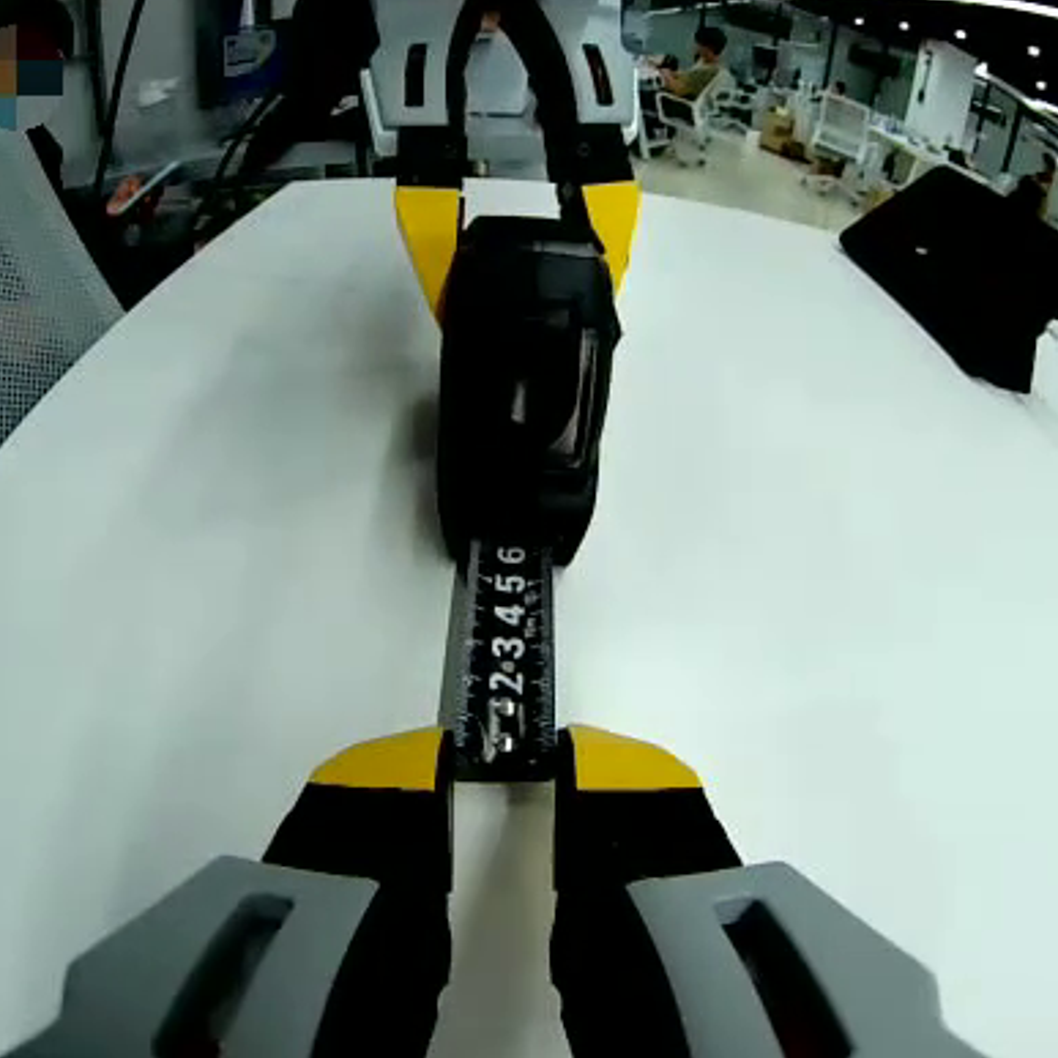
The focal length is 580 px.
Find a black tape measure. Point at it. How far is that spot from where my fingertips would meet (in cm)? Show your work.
Where the fingertips would meet: pixel (524, 710), depth ≈ 12.5 cm
Black tape measure: pixel (504, 734), depth ≈ 12.0 cm
Ahead = object depth - fingertip depth = 12.0 - 12.5 = -0.5 cm
Right of the fingertips ≈ -0.5 cm
Down from the fingertips ≈ 0.3 cm
Total distance = √(ahead² + right² + down²) = √((-0.5)² + (-0.5)² + 0.3²) = 0.8 cm
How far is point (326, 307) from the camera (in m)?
0.299
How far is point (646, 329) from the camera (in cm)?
29.5
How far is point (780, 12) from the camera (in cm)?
390.2
